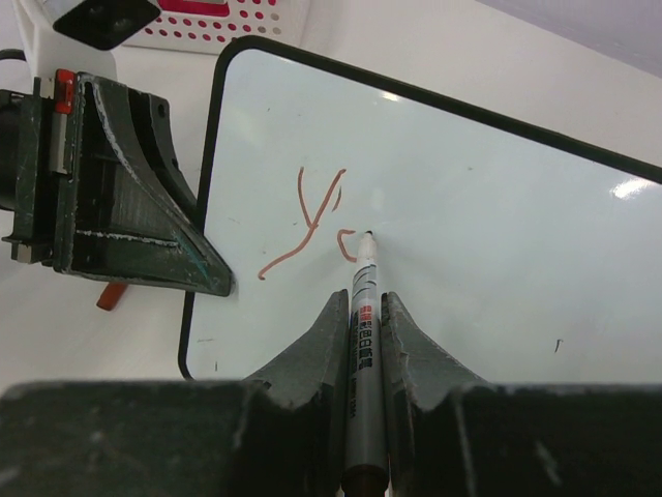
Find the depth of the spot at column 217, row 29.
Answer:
around 450mm
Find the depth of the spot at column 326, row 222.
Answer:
around 218mm
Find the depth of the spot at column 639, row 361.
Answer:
around 188mm
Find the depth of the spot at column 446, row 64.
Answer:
around 477mm
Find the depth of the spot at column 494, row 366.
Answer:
around 212mm
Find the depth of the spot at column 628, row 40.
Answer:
around 469mm
